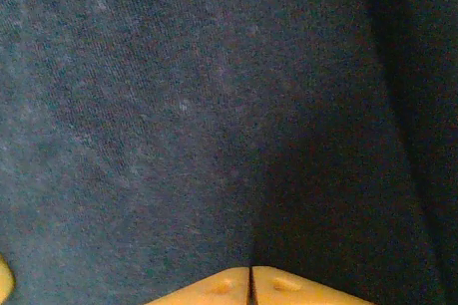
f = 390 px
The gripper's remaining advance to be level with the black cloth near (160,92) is 2.0 cm.
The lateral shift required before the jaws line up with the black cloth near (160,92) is 2.2 cm left.
